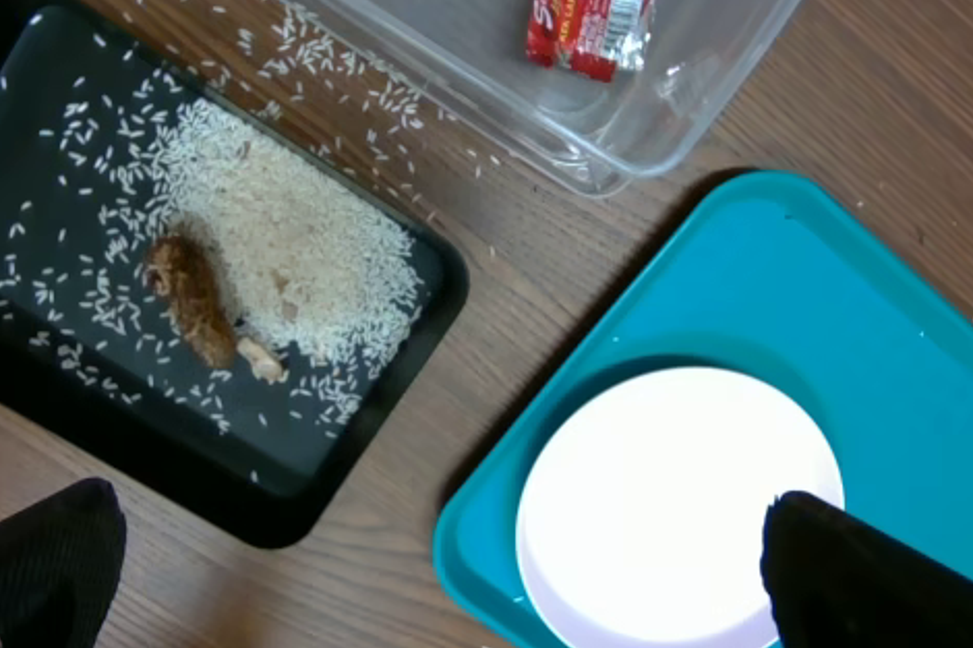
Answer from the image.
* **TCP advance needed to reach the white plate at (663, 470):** 22.9cm
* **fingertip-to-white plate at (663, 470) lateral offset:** right by 12.3cm
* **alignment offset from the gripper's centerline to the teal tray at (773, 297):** right by 18.3cm, down by 10.3cm
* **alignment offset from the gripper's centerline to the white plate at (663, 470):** right by 12.3cm, down by 19.7cm
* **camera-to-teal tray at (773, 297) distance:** 37.8cm
